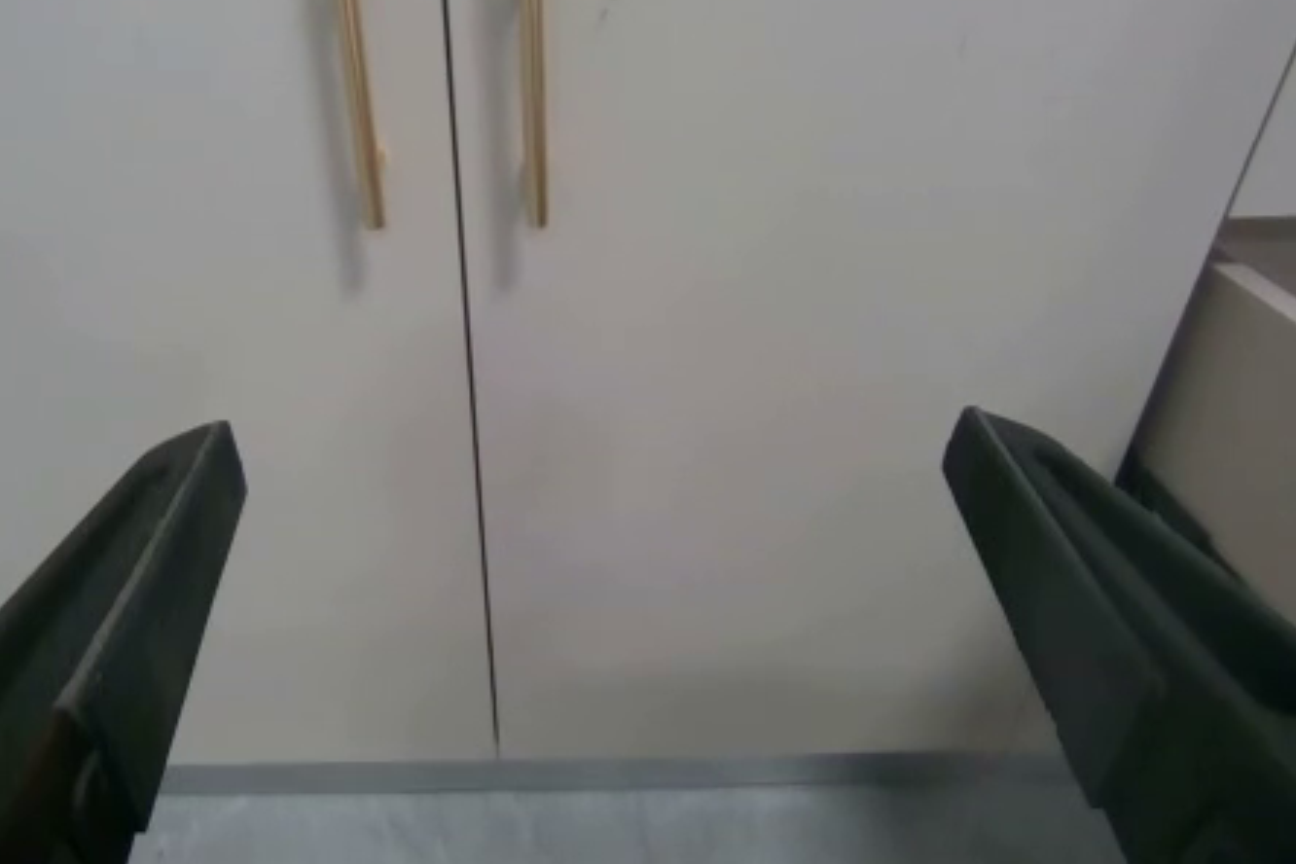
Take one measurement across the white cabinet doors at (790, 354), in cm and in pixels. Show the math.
True size ≈ 40.5 cm
Endpoints: (474, 354), (1163, 354)
Size in pixels = 1163 - 474 = 689 px
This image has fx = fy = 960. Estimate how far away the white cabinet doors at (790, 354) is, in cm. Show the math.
Depth = focal length * true size / size in pixels = 960 * 40.5 / 689 = 56.4 cm
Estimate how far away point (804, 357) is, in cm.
55.5
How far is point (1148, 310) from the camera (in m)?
0.539
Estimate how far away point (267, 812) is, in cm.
86.8
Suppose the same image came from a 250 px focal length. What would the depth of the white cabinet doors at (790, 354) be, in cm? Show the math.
Depth = focal length * true size / size in pixels = 250 * 40.5 / 689 = 14.7 cm
